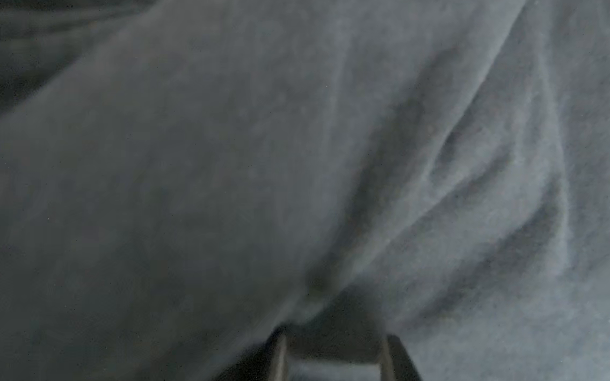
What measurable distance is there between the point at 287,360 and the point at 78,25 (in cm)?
9.2

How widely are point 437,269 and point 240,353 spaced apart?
0.210ft

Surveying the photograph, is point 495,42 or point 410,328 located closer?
point 495,42

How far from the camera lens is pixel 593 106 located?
118 millimetres

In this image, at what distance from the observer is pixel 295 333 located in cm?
10.7

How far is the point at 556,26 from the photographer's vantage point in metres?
0.109

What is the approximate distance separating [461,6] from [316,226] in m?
0.069

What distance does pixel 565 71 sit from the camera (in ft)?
0.367

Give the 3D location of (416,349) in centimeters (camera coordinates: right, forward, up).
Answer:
(3.8, 12.2, -4.9)

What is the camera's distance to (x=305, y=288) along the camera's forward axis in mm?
103

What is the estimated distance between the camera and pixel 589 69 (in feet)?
0.378

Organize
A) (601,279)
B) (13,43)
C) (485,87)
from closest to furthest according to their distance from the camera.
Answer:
(13,43)
(485,87)
(601,279)

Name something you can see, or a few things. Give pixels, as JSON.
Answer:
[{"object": "shirt", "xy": [326, 110]}]

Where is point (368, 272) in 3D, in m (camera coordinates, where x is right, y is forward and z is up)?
(0.020, 0.114, -0.023)

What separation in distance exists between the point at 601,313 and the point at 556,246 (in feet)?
0.131

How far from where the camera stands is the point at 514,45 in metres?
0.101

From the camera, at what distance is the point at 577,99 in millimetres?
115

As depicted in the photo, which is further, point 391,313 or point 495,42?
point 391,313
